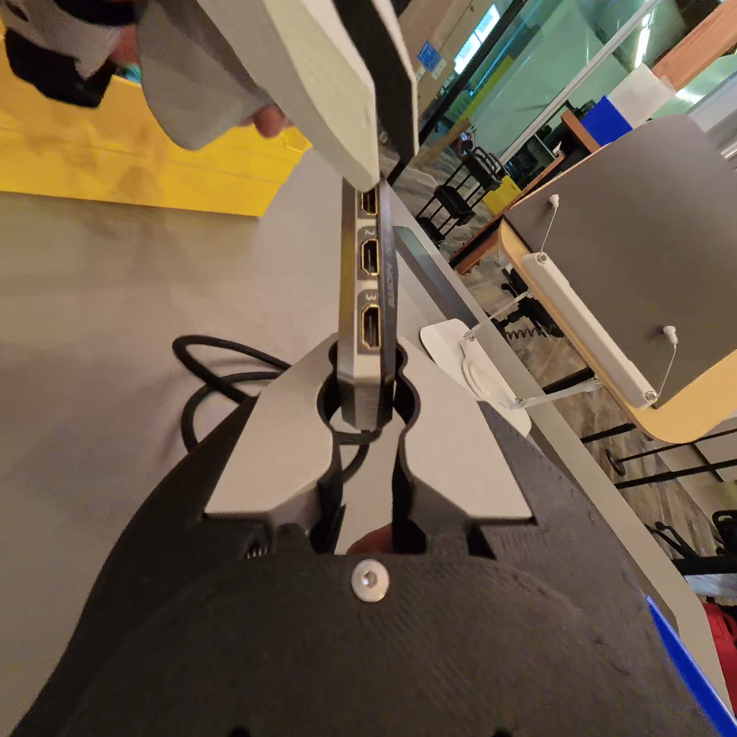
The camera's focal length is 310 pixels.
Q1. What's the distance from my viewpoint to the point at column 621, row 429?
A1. About 138.8cm from the camera.

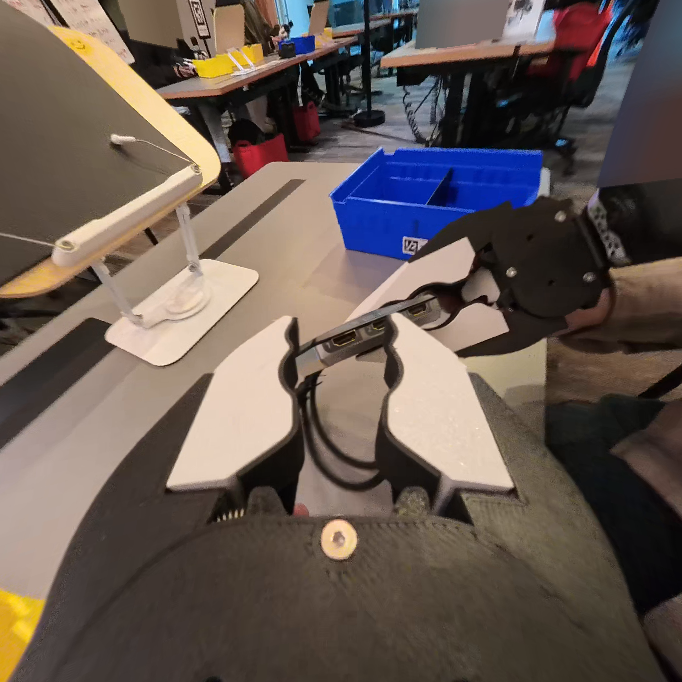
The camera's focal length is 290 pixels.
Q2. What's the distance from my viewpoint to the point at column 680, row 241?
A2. About 9.8cm from the camera.

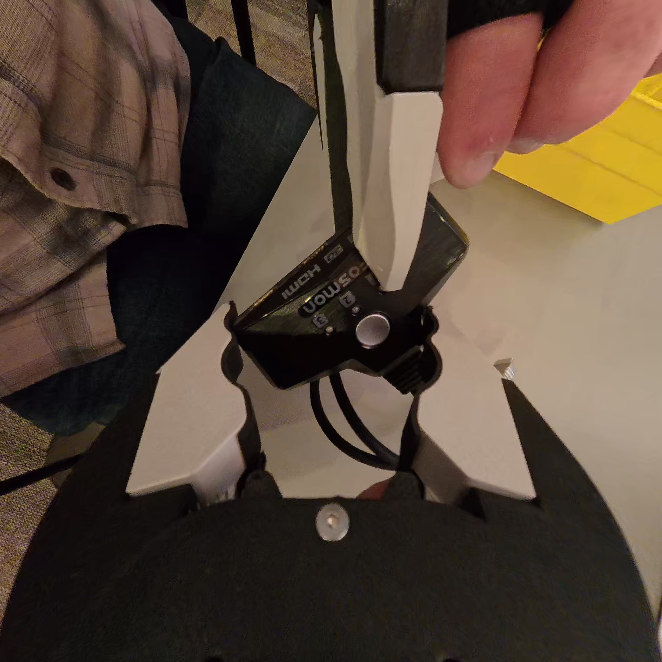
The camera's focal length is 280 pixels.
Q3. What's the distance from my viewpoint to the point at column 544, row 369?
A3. About 25.6cm from the camera.

